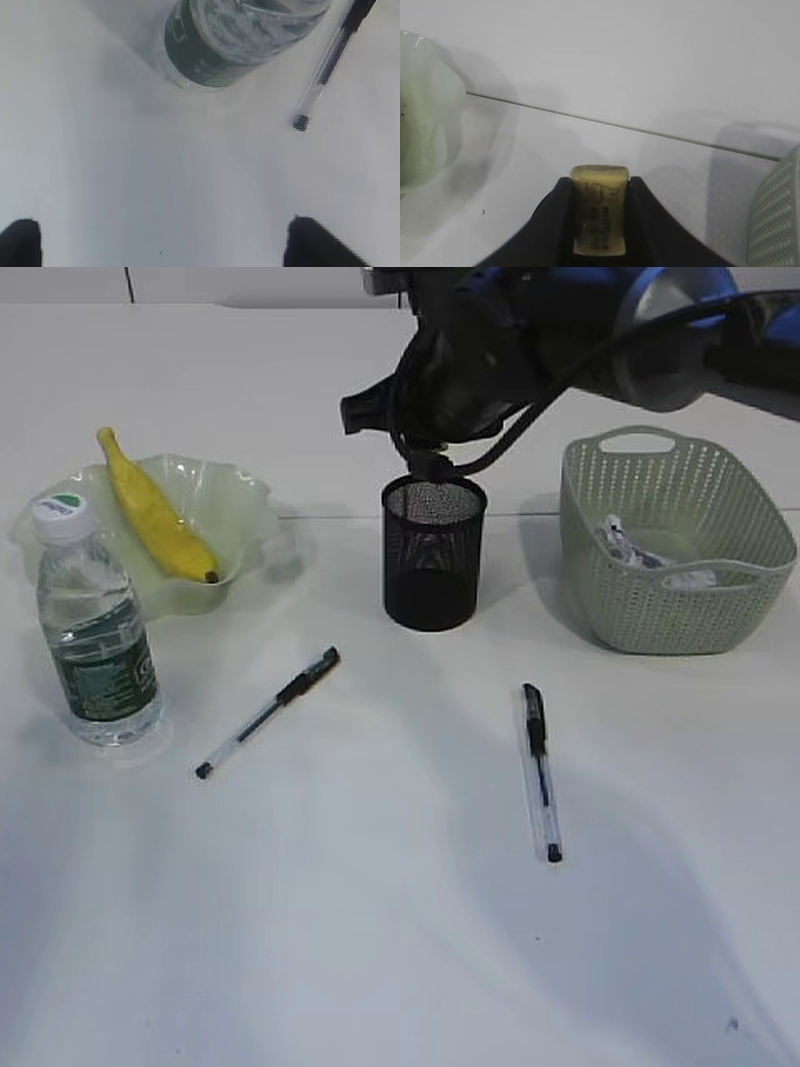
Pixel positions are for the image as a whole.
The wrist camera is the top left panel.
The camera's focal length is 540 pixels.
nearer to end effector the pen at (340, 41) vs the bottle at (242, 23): the bottle
